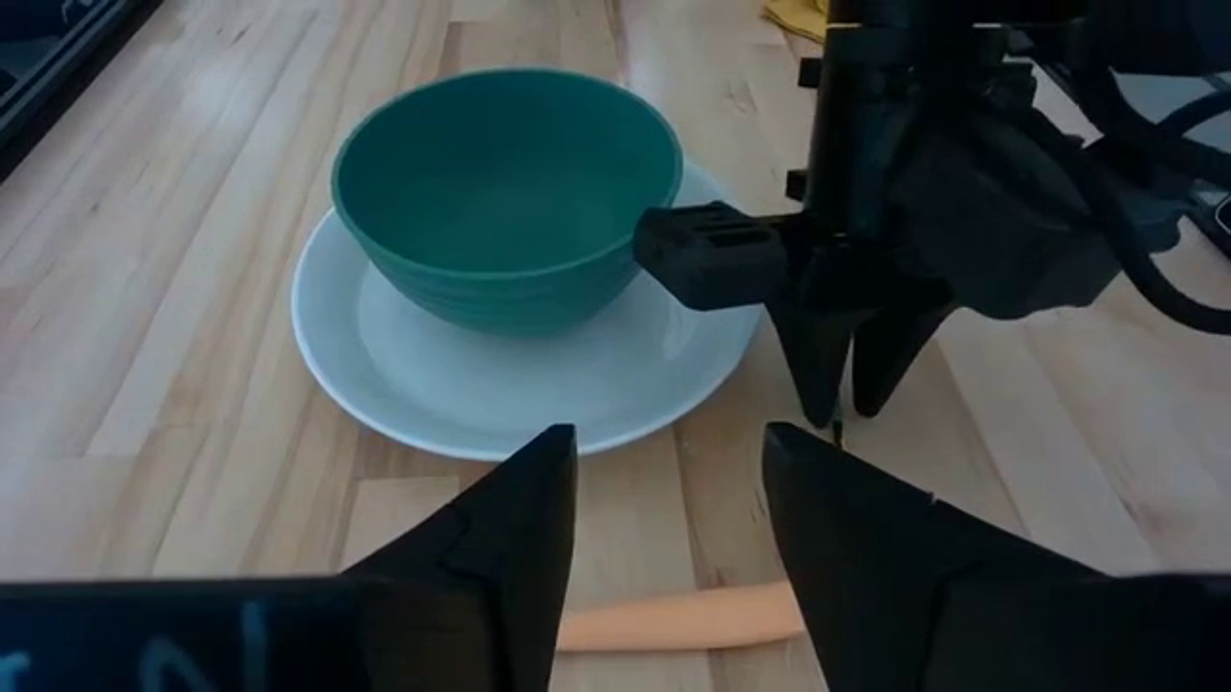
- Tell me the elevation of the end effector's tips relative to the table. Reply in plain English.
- The tips are 14 centimetres up.
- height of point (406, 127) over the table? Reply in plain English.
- Its height is 7 centimetres.
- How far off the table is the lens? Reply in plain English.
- It's 23 centimetres up.
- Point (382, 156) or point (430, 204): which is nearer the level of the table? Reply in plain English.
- Point (430, 204) is lower.
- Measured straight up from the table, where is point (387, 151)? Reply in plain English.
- Its height is 7 centimetres.
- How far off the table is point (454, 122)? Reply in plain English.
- Its height is 7 centimetres.
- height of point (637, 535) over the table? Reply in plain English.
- Its height is 0 centimetres.
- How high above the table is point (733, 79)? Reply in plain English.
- Its height is 0 centimetres.
